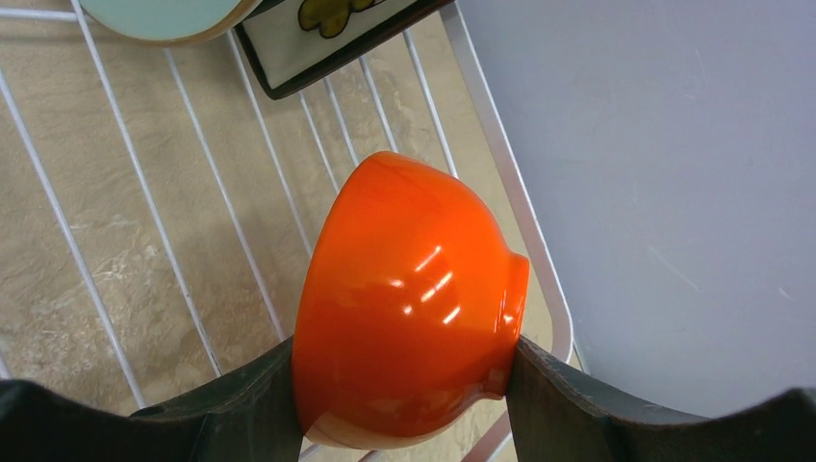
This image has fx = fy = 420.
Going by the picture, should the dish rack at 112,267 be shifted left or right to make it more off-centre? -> left
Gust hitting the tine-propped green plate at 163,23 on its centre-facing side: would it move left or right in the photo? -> left
